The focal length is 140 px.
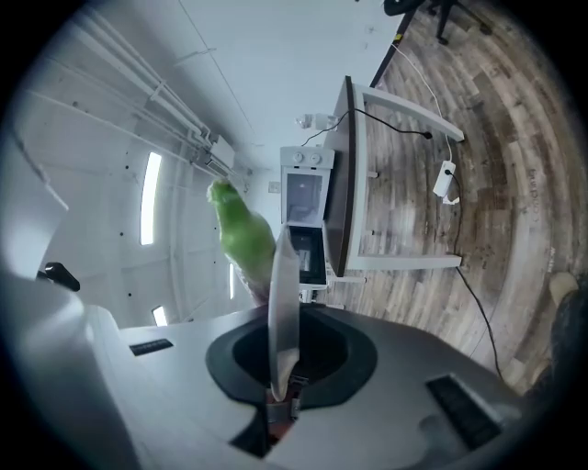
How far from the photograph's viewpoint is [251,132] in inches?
107.22

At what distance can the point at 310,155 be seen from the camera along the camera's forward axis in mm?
551

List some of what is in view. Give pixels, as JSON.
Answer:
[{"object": "plate", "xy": [281, 303]}]

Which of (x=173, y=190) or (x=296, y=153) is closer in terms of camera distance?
(x=296, y=153)

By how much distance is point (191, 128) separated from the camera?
5.682ft

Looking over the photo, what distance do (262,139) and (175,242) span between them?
311.3 centimetres

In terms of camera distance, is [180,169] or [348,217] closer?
[348,217]

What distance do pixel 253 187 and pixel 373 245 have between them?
15.460 feet

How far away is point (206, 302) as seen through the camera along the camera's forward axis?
11.397 feet

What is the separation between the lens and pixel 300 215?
2.571 feet

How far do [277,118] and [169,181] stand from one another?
2417 mm

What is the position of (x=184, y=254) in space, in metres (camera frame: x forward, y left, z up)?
(2.679, 2.551, -0.526)

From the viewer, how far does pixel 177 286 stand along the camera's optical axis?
2468 millimetres

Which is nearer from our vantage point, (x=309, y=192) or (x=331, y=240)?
(x=331, y=240)

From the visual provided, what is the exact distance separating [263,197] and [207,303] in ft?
13.244

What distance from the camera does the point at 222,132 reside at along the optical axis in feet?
8.699

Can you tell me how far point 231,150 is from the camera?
10.507ft

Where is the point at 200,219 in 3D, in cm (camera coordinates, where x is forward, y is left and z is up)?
(320.3, 245.4, 31.6)
